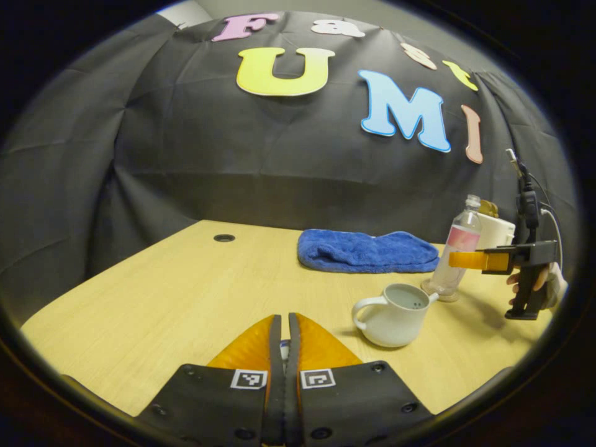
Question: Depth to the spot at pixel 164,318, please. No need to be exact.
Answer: Roughly 0.18 m.

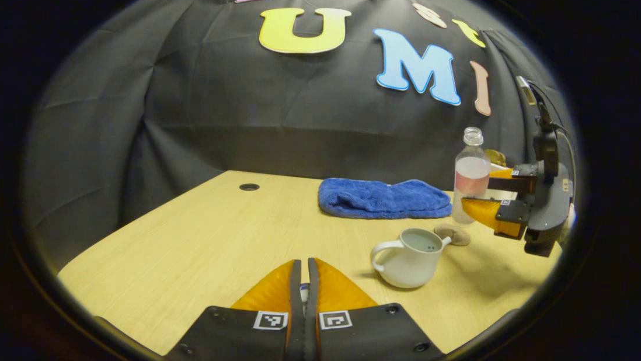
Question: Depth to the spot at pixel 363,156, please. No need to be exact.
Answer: Roughly 0.62 m.

